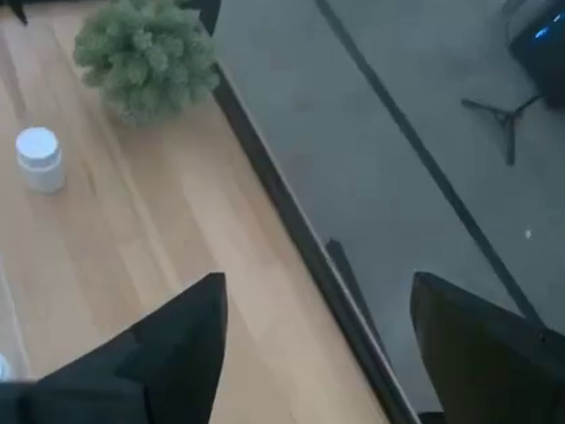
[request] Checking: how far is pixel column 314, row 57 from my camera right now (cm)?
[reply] approximately 204.4 cm
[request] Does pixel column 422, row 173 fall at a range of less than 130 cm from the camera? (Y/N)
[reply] N
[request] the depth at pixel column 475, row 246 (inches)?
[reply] approximately 74.9 in
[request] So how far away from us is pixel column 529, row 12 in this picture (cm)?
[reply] approximately 281.0 cm
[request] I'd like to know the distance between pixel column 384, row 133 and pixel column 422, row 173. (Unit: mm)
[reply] approximately 248 mm
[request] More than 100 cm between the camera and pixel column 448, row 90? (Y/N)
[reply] Y
